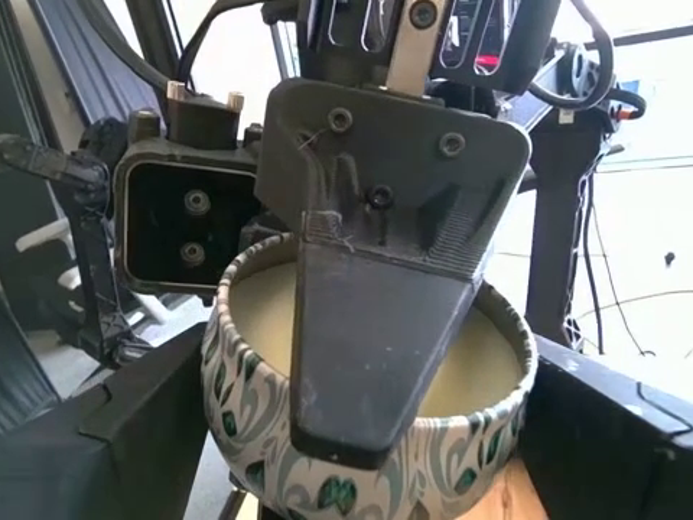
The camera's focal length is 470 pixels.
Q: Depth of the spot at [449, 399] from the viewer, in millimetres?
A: roughly 86 mm
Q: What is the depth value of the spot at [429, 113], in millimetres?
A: roughly 86 mm
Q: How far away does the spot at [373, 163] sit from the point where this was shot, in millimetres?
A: roughly 87 mm
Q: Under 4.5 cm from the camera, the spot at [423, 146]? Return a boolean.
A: false
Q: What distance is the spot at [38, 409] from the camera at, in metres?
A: roughly 2.026 m
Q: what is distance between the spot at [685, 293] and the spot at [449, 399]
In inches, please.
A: roughly 95.8 in
